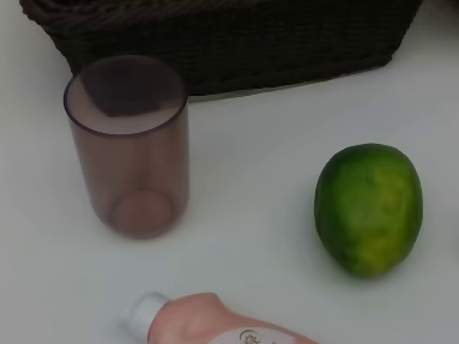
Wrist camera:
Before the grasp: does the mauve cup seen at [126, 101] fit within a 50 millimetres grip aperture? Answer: No.
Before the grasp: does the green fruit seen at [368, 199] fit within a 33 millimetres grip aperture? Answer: No.
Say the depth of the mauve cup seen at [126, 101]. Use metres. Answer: I'd estimate 0.432 metres.
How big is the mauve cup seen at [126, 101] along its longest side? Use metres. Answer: close to 0.111 metres
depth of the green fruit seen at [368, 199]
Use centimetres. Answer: Its depth is about 41.1 centimetres.
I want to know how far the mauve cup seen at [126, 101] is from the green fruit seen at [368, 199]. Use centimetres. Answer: Straight line: 15.3 centimetres.
